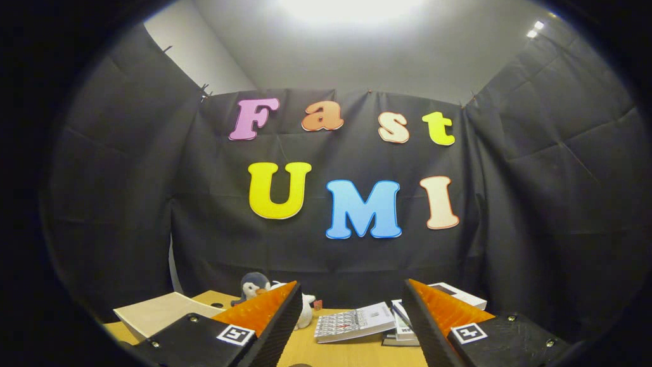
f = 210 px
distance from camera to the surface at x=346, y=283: 0.838 metres
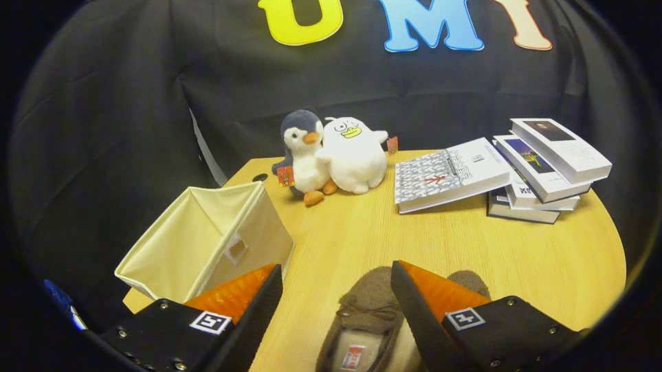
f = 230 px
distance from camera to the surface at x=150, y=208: 0.671 metres
